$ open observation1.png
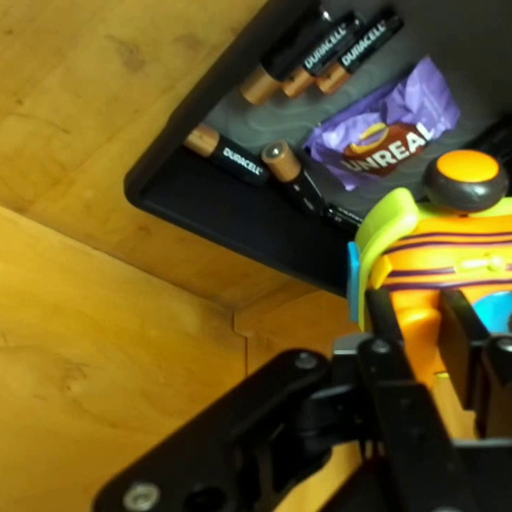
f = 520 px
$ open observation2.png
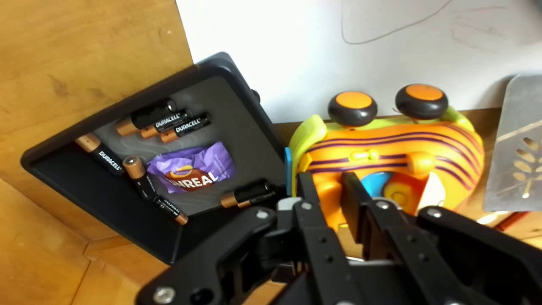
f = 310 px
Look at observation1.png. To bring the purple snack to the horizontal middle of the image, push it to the left.
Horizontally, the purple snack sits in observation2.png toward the left.
